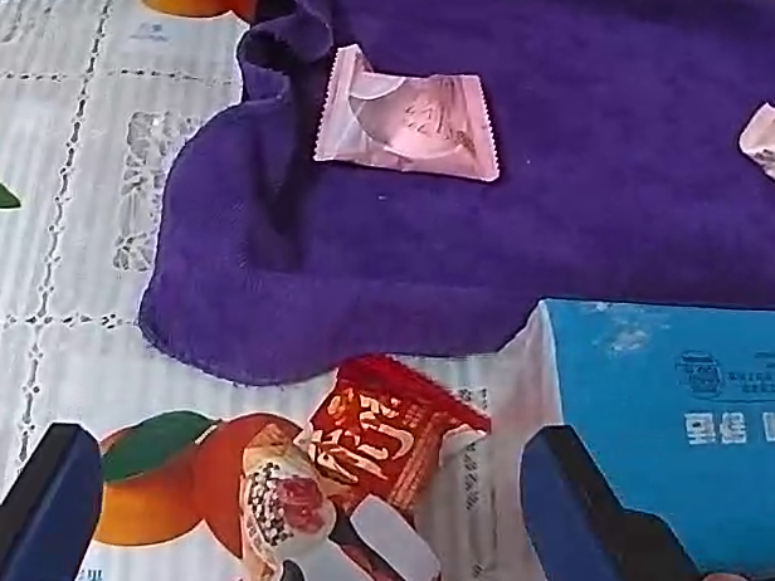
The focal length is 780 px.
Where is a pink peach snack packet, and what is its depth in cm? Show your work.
Position in the image: (403, 123)
Endpoints: (405, 172), (416, 77)
Apparent size = √((416 − 405)² + (172 − 77)²) = 96 px
Real size ≈ 3.7 cm
Distance from the camera = focal length × real size / apparent size = 780 × 3.7 / 96 = 30.1 cm
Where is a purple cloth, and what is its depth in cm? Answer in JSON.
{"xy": [627, 78], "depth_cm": 35.6}
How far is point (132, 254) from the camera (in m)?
0.283
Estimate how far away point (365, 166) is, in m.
0.310
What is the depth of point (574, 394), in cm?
20.2
